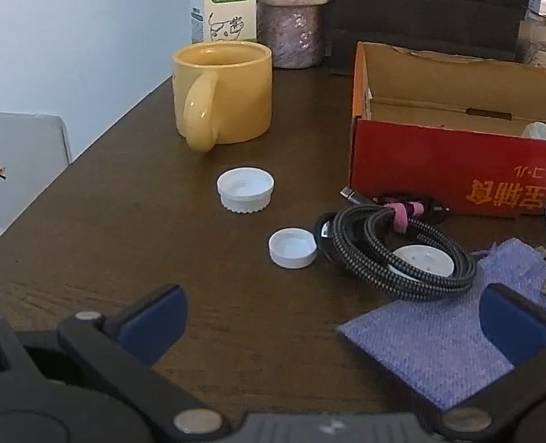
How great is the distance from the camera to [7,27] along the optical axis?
2.607 feet

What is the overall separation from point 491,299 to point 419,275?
115mm

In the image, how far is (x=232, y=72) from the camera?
0.39 meters

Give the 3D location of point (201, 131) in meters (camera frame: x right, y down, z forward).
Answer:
(-0.060, -0.072, 0.368)

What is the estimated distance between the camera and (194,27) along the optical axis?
57.8cm

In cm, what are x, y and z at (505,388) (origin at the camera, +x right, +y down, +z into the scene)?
(3.7, 2.9, 6.6)

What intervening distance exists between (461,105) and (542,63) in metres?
0.17

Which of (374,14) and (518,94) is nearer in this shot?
(518,94)

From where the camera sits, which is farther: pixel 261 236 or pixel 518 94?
pixel 518 94

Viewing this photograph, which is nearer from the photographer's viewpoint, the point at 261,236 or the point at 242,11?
the point at 261,236

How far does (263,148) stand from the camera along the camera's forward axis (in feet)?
1.38

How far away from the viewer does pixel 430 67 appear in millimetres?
477

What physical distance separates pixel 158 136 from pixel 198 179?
9.8cm

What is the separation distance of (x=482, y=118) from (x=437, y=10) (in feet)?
0.57

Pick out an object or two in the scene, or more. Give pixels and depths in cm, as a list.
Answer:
- dark wood table (123,207): 34.2 cm

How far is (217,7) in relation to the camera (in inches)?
20.99

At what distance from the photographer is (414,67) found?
0.48 metres

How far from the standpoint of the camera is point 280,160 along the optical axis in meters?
0.40
